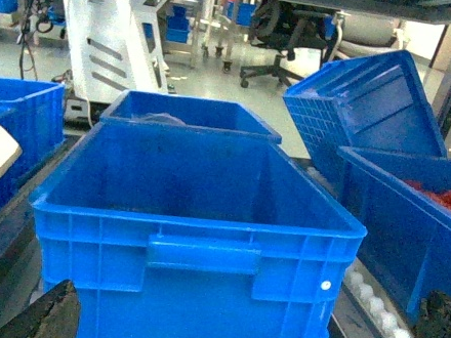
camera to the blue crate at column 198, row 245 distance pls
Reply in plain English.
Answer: Seen from the camera, the blue crate at column 198, row 245 lies at a depth of 14.2 inches.
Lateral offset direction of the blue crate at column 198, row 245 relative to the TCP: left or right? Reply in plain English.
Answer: In the photo, the blue crate at column 198, row 245 is found to the left of the gripper.
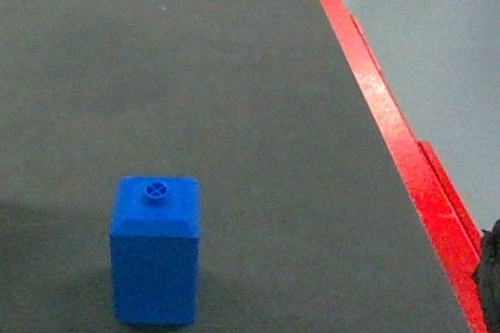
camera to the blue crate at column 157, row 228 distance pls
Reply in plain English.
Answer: Seen from the camera, the blue crate at column 157, row 228 lies at a depth of 11.8 inches.
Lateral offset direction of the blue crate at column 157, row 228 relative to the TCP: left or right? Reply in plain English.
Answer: In the photo, the blue crate at column 157, row 228 is found to the left of the gripper.
